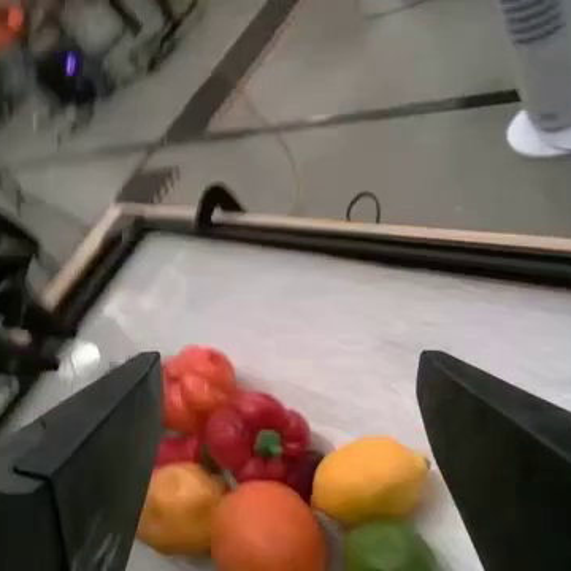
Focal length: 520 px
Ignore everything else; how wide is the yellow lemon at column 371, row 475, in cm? 6.3 centimetres
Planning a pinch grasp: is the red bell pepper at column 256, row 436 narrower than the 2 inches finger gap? no
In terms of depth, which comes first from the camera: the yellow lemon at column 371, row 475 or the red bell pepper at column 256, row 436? the yellow lemon
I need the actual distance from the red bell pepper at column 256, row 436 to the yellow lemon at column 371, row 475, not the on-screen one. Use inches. 3.7 inches
